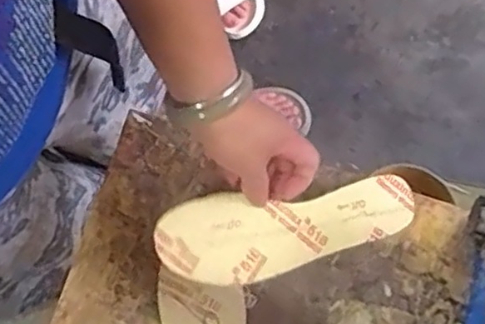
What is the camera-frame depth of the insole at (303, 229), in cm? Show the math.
Opposite edges: (153, 246), (414, 216)
Physical size across the line of sight ≈ 22.8 cm
Size in pixels = sqrt((414 - 153)^2 + (246 - 216)^2) = 263 px
Focal length ≈ 640 px
Depth = focal length * physical size / size in pixels = 640 * 22.8 / 263 = 55.5 cm
